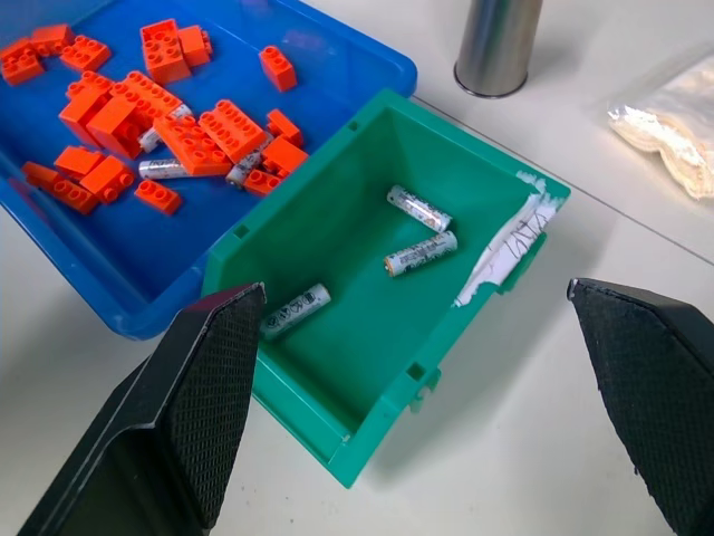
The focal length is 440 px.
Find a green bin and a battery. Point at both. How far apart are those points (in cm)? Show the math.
Green bin: pixel (338, 379), depth: about 25.4 cm
Battery: pixel (425, 251), depth: about 27.8 cm
Difference in the image plane: about 9.2 cm
Depth difference = 27.8 - 25.4 = 2.4 cm
Total distance = sqrt(difference in the image plane^2 + depth difference^2) = sqrt(9.2^2 + 2.4^2) = 9.5 cm
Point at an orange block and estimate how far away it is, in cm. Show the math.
Pixel: (279, 69)
Opposite edges: (262, 50), (292, 86)
Size in the image = sqrt((292 - 262)^2 + (86 - 50)^2) = 47 px
True size: about 3.8 cm
Distance = focal length * true size / size in the image = 440 * 3.8 / 47 = 35.6 cm
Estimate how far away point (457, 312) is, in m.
0.204
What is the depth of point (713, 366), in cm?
6.2
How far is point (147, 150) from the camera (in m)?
0.334
